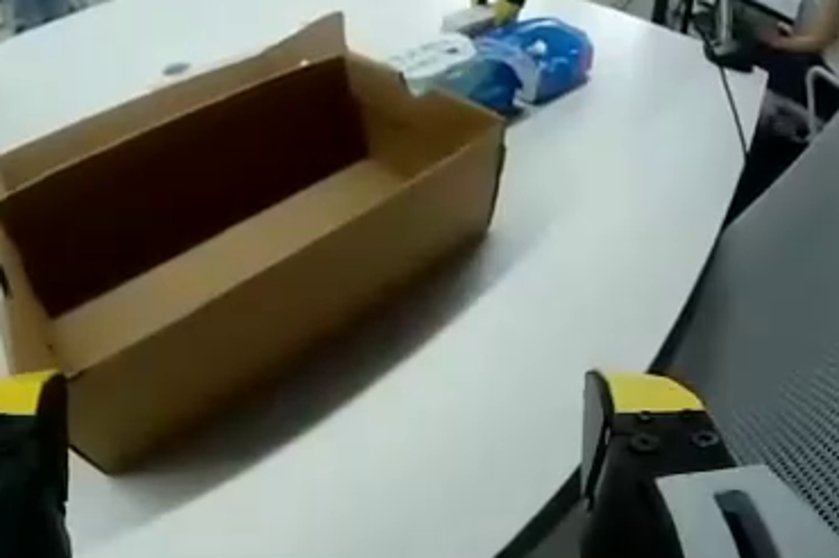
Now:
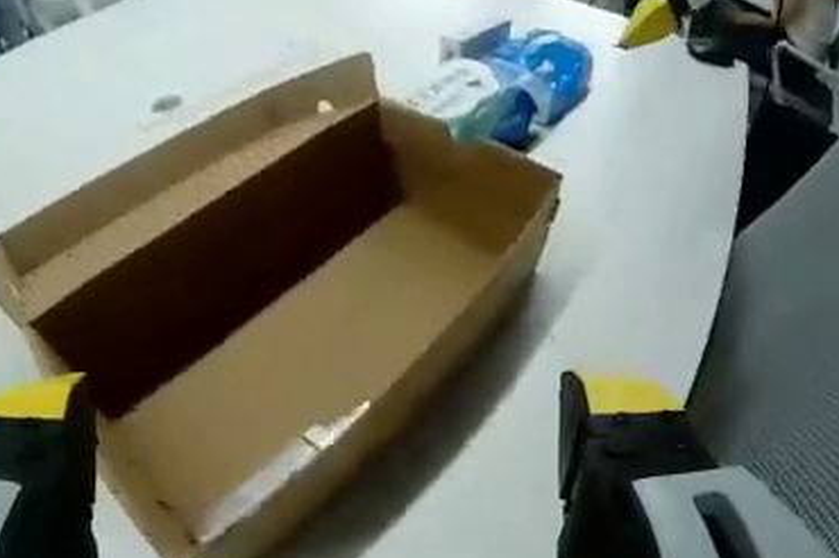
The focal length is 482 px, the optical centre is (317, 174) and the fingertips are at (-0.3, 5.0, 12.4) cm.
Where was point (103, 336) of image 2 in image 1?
[65, 242]
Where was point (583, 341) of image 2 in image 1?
[536, 294]
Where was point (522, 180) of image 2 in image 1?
[463, 123]
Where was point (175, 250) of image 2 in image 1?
[143, 169]
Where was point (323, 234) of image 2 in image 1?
[284, 176]
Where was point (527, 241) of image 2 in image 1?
[458, 171]
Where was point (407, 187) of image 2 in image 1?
[370, 140]
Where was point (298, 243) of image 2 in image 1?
[255, 179]
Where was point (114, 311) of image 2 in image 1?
[80, 219]
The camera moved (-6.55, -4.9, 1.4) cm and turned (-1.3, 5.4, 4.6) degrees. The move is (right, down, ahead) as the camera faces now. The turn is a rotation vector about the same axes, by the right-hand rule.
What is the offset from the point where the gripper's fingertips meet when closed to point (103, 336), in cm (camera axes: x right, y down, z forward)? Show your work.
Match in image 1: (65, 242)
Lens distortion: too large to triangulate
Depth ≈ 24.7 cm
Right of the camera ≈ -12.4 cm
Down from the camera ≈ 9.4 cm
From the fingertips = (right, down, depth) - fingertips = (-12.4, 9.4, 24.7) - (-0.3, 5.0, 12.4) = (-12.1, 4.4, 12.3) cm
Between the fingers? no
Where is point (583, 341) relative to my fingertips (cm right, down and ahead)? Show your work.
Match in image 1: (536, 294)
Lens distortion: too large to triangulate
Depth ≈ 27.1 cm
Right of the camera ≈ 17.7 cm
Down from the camera ≈ 11.1 cm
From the fingertips = (right, down, depth) - fingertips = (17.7, 11.1, 27.1) - (-0.3, 5.0, 12.4) = (18.0, 6.1, 14.7) cm
Between the fingers? no
